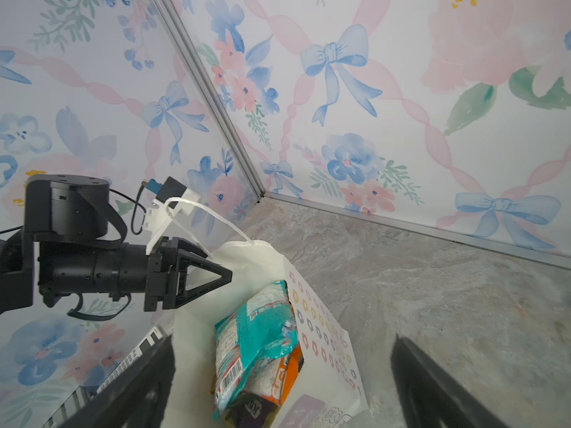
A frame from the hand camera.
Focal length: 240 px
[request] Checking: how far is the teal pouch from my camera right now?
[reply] ~30.9 centimeters
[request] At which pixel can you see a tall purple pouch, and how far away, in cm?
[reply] I don't see any tall purple pouch in this image.
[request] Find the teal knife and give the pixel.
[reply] I don't see a teal knife.
